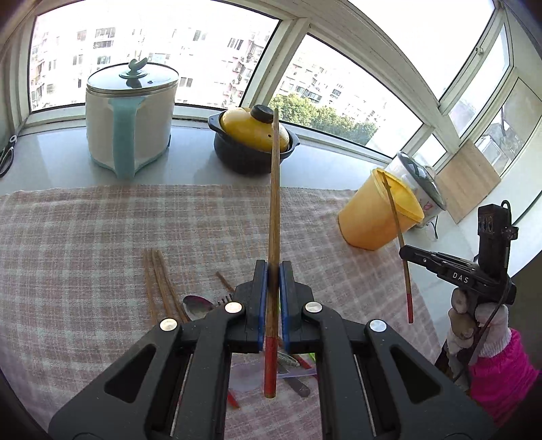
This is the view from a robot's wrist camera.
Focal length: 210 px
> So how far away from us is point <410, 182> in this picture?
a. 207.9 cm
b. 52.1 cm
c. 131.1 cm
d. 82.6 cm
b
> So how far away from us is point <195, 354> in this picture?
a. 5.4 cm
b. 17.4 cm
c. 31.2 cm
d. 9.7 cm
a
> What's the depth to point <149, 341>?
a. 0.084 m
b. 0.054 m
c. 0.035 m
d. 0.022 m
b
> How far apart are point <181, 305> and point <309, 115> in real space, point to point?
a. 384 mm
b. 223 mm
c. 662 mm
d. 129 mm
c
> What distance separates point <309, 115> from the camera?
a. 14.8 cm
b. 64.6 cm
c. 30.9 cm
b
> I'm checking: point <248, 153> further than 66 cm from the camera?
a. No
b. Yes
a
